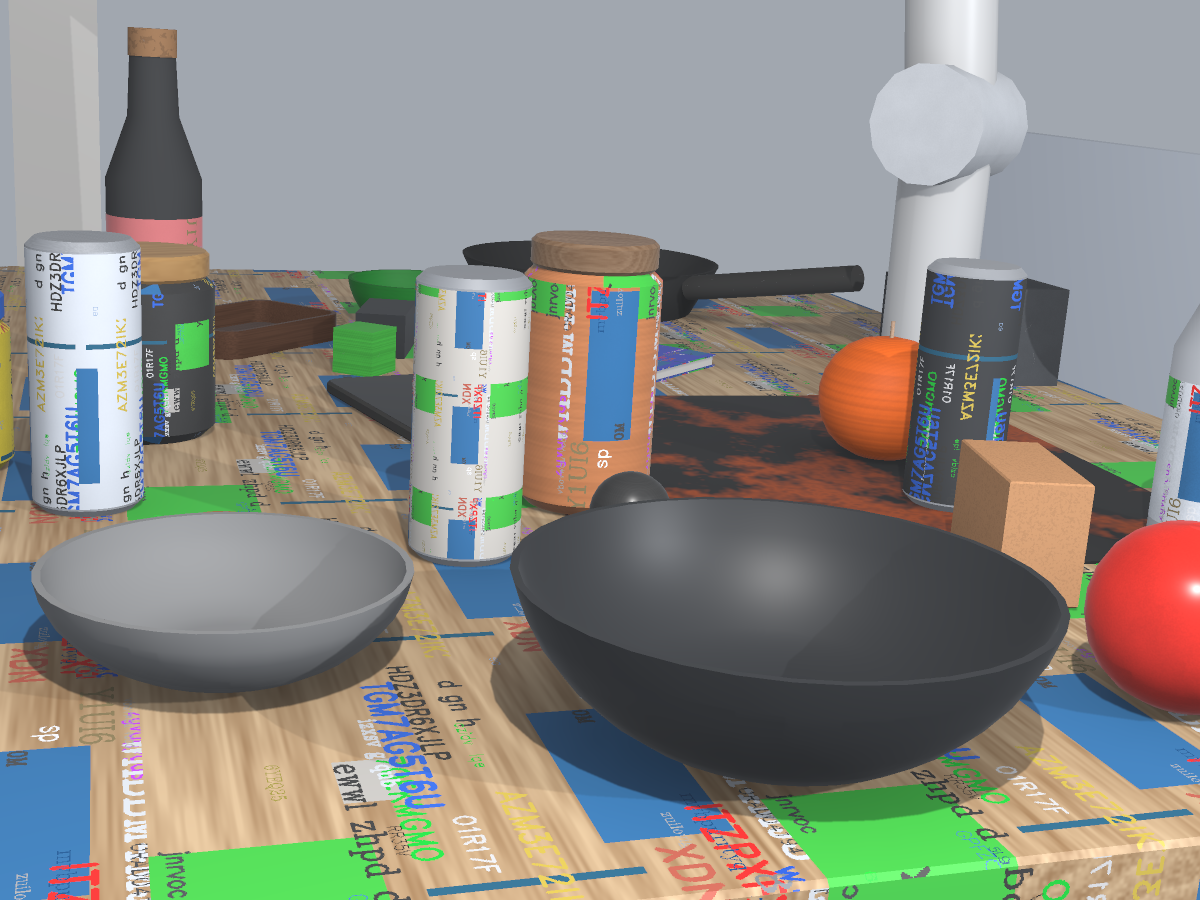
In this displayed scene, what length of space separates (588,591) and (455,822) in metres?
0.136

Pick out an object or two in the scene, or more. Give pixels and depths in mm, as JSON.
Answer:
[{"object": "can", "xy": [468, 413], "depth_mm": 702}]

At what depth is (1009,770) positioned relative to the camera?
548 millimetres

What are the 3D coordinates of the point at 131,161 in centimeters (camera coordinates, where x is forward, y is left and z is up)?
(97.6, 29.3, 18.0)

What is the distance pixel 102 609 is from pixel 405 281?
30.12 inches

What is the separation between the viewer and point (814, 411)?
1.082 meters

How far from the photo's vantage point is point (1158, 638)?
0.576 meters

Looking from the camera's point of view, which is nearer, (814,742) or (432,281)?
(814,742)

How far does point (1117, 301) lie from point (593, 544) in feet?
3.355

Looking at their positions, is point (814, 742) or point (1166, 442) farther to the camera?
point (1166, 442)

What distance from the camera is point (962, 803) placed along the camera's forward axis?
0.521 m

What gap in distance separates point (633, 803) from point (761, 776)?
0.140ft

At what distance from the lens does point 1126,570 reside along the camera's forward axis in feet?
1.941

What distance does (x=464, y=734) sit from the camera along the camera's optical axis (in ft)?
1.805

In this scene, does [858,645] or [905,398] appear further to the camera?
[905,398]

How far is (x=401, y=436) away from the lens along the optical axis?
952 mm

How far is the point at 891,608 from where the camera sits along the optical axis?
2.030 ft

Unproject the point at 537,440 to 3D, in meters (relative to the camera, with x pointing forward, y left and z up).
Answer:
(0.803, 0.032, 0.005)
